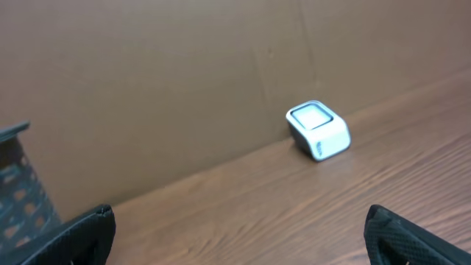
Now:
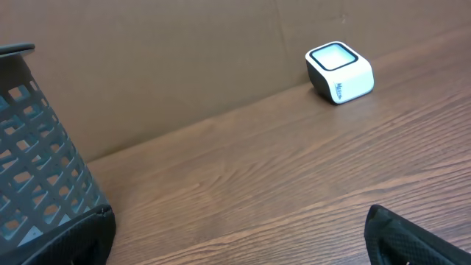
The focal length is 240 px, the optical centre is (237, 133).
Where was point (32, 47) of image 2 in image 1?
[27, 126]
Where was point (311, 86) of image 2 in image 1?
[293, 141]
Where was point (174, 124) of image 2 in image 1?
[161, 180]
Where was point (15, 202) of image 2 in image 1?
out of view
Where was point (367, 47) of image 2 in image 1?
[340, 103]
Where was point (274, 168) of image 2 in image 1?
[262, 230]
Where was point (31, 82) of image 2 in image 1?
[22, 158]
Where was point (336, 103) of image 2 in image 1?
[317, 160]
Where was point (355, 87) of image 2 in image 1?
[333, 145]
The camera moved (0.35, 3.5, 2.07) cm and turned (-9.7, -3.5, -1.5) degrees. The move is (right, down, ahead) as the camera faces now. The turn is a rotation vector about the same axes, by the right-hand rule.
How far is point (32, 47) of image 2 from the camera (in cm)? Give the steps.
In image 1: (27, 126)
Lens distortion: small
Without the rotation = (27, 126) rotated by (9.7, 3.5, 1.5) degrees = (48, 81)
Disparity in y = 81 - 47 = 34 px
Pixels from centre = 81 - 133 = -52 px
Depth = (focal length * move down - pixels from centre * move ahead) / disparity = (240 * 3.5 - (-52) * 2.07) / 34 = (840 - (-107.64)) / 34 = 947.64 / 34 = 27.9 cm
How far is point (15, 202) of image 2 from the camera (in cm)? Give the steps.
In image 1: out of view, so can't triangulate
Depth ~ 21.7 cm
